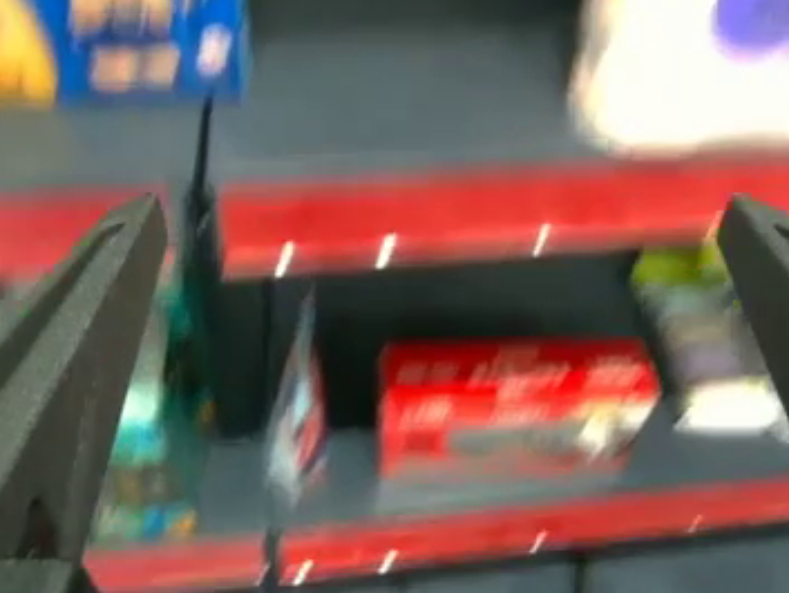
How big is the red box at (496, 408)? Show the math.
True span ≈ 23.7 cm
Opposite edges: (381, 408), (651, 408)
Apparent span = 651 - 381 = 270 px
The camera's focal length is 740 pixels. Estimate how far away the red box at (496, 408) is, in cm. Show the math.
Distance = focal length × true span / apparent span = 740 × 23.7 / 270 = 65.0 cm
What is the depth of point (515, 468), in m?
0.689
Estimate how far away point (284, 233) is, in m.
0.375
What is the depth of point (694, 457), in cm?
72.6
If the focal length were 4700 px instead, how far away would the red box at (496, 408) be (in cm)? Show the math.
Distance = focal length × true span / apparent span = 4700 × 23.7 / 270 = 412.6 cm
